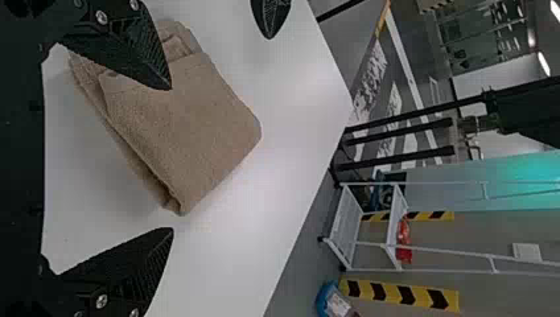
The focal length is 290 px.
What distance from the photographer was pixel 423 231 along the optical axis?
2.169 metres

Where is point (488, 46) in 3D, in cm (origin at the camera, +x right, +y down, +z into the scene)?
(345.0, -187.1, 481.0)

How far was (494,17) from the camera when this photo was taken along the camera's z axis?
180.81 inches

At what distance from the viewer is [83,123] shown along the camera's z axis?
0.291 meters

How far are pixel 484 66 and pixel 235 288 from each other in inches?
238.57

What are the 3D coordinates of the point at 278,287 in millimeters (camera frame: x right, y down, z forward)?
(-36, 751, 1651)

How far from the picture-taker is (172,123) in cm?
34.0

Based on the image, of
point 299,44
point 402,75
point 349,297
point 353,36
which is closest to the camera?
point 299,44

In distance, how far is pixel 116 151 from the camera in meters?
0.312

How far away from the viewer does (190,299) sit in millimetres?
355

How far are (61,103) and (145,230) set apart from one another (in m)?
0.156

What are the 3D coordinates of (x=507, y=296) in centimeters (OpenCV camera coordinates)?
(126.5, 78.8, 160.9)

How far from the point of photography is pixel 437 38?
5112 millimetres

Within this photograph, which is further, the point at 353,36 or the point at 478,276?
the point at 353,36

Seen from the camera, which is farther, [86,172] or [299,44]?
[299,44]

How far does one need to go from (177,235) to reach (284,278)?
1503mm

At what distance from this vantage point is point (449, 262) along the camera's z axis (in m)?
1.891

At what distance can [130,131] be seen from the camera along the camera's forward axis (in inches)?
12.03

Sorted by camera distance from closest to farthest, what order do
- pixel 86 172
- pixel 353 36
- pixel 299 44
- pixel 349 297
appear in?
pixel 86 172
pixel 299 44
pixel 349 297
pixel 353 36

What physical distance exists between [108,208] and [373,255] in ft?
7.280

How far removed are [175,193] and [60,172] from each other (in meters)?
0.108

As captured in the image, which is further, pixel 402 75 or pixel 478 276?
pixel 402 75

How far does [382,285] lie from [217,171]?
202.8 centimetres
